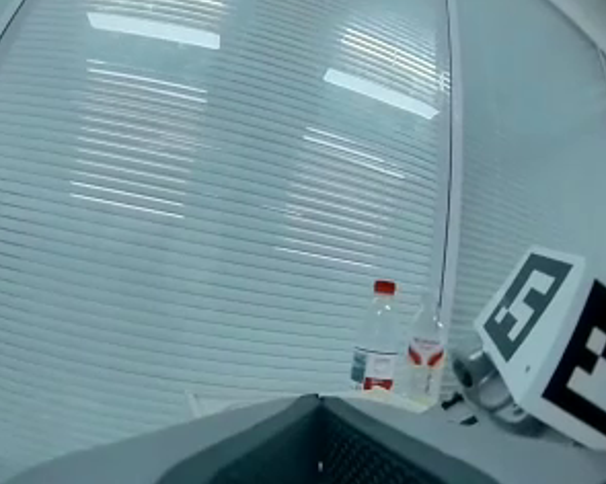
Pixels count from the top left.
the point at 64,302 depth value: 489 mm
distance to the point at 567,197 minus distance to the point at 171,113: 279 mm
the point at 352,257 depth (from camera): 630 mm
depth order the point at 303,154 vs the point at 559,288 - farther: The point at 303,154
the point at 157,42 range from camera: 568 mm
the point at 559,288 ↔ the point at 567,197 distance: 1089 mm
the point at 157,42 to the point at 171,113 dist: 185 mm
